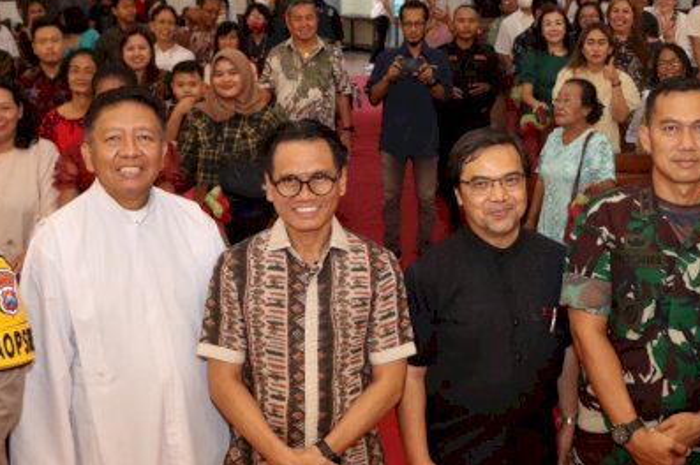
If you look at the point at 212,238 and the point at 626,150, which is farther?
the point at 626,150

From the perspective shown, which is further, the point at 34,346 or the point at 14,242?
the point at 14,242

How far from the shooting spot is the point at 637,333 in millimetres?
2354

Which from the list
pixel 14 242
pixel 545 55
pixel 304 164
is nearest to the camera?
pixel 304 164

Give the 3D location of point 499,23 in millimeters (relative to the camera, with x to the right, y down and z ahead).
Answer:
(1445, -2008, 9884)

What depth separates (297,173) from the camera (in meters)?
2.34

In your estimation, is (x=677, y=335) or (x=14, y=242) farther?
(x=14, y=242)

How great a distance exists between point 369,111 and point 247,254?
389 inches

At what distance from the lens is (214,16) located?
933 centimetres

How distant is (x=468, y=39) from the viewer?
6.74 metres

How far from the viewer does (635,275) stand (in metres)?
2.35

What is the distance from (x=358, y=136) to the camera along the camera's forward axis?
10.8m

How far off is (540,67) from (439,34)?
3.37 m

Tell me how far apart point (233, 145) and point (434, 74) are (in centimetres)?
217

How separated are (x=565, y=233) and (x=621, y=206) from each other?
1517mm

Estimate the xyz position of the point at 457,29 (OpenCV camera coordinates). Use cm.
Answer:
(70, -133, 669)

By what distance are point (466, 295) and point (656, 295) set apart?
17.3 inches

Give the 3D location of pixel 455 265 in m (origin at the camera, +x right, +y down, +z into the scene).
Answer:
(0.26, 0.08, 2.45)

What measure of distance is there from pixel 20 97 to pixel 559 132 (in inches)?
85.9

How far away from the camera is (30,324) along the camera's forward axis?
2413mm

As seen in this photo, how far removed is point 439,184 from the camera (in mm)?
7242

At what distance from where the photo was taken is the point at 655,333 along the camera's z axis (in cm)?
235

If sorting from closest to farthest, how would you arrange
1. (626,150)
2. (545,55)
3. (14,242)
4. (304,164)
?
(304,164) < (14,242) < (626,150) < (545,55)
